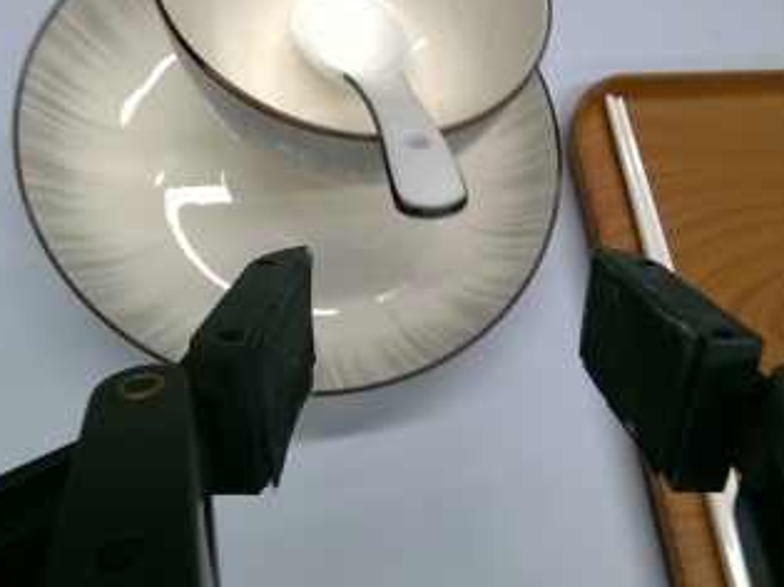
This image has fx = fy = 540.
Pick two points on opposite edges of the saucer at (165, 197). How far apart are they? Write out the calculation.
Actual span: about 17.0 cm
Edge pixels: (15, 144), (538, 258)
Span in the image = sqrt((538 - 15)^2 + (258 - 144)^2) = 535 px
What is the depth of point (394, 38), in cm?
20.6
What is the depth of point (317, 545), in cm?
17.9
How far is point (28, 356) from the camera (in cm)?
17.4
